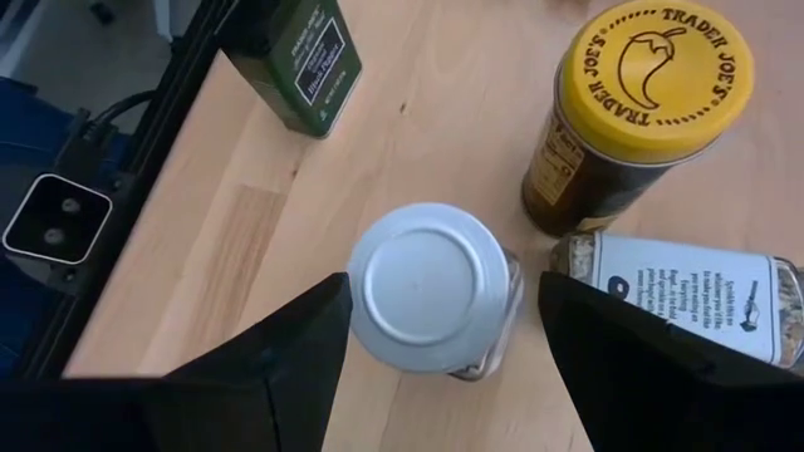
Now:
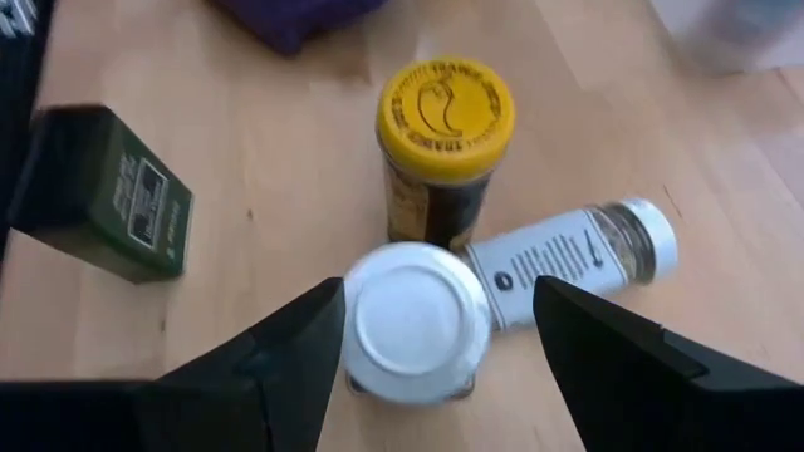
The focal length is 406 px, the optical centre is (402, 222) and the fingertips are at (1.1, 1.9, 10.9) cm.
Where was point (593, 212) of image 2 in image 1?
[781, 269]
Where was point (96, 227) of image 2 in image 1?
[271, 65]
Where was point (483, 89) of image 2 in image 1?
[717, 62]
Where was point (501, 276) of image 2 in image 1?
[618, 282]
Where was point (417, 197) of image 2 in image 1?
[569, 159]
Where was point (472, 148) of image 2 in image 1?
[661, 130]
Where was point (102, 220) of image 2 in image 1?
[278, 61]
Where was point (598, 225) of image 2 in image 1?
[778, 286]
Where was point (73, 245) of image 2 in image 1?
[251, 74]
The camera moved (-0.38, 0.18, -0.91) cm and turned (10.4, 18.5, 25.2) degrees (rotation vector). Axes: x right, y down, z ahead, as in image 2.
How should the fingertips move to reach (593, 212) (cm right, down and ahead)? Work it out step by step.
In image 1: (781, 269)
Lens distortion: small
Without the rotation = (781, 269) rotated by (-10.4, -18.5, -25.2) degrees = (593, 216)
Shift in y = 216 − 212 = 4 px, too small to triangulate
Estimated depth ≈ 20.0 cm
Right of the camera = (x − centre x) × depth ÷ focal length = (593 − 402) × 20.0 ÷ 406 = 9.4 cm
Down from the camera = (y − centre y) × depth ÷ focal length = (212 − 222) × 20.0 ÷ 406 = -0.5 cm
From the fingertips = (right, down, depth) − fingertips = (9.4, -0.5, 20.0) − (1.1, 1.9, 10.9) = (8.3, -2.4, 9.1) cm
If I closed now, would that point be between the fingertips? no
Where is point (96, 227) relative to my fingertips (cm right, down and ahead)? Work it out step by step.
In image 1: (271, 65)
Lens distortion: small, but there's too little parallax to triangulate reliably
Estimated depth ≈ 17.1 cm
Right of the camera ≈ -13.1 cm
Down from the camera ≈ 0.2 cm
From the fingertips = (right, down, depth) − fingertips = (-13.1, 0.2, 17.1) − (1.1, 1.9, 10.9) = (-14.2, -1.7, 6.2) cm
If I closed now, would that point be between the fingertips? no
